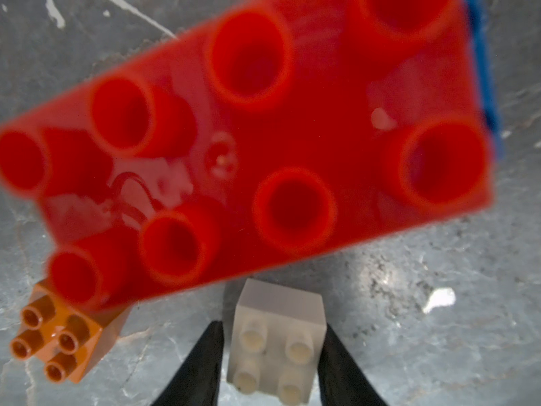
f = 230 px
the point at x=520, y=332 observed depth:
8.4 cm
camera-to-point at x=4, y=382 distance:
12.1 cm
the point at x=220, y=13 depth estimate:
7.7 cm
